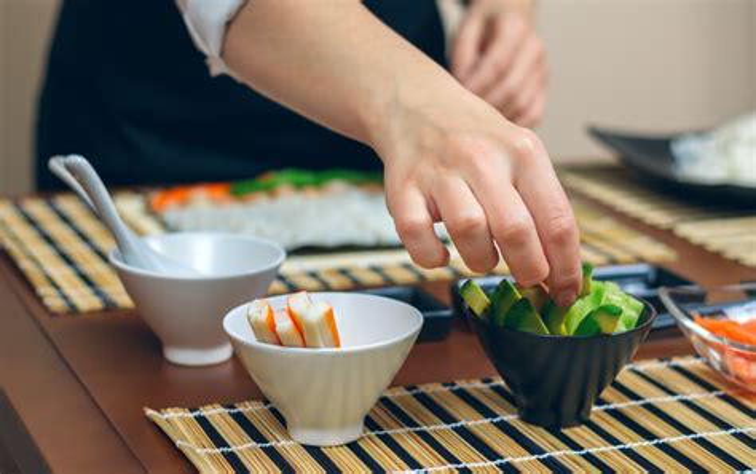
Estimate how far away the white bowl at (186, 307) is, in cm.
128.0
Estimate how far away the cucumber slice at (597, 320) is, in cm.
117.7
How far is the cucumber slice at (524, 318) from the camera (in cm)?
118.9
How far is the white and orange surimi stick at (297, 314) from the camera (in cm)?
116.5
